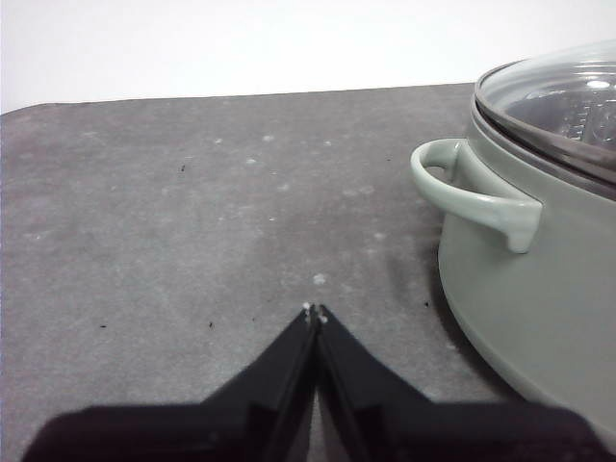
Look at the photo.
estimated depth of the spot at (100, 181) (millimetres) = 479
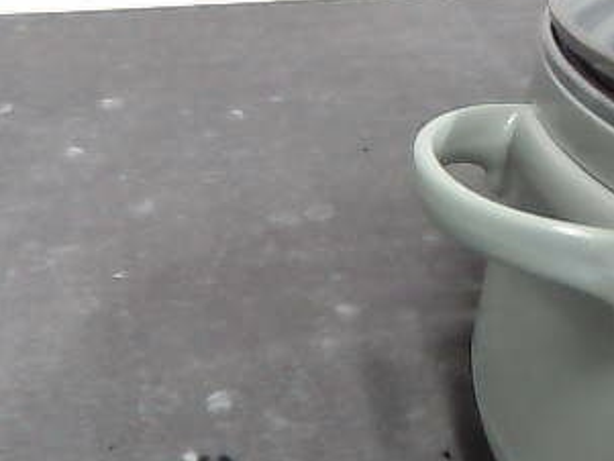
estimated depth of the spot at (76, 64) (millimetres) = 625
